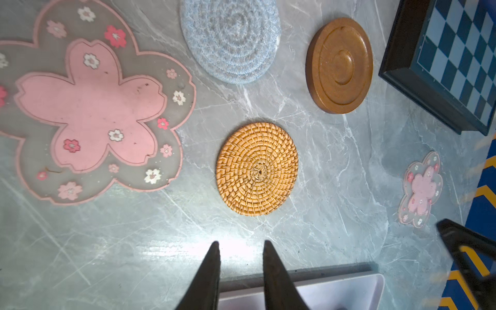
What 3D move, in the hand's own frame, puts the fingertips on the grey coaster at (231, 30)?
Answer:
left 0.011 m, up 0.111 m, forward 0.140 m
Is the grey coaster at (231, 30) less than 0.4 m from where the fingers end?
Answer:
yes
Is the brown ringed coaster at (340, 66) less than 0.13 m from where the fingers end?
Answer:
no
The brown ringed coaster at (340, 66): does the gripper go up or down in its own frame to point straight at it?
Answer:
up
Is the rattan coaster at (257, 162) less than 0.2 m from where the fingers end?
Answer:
yes
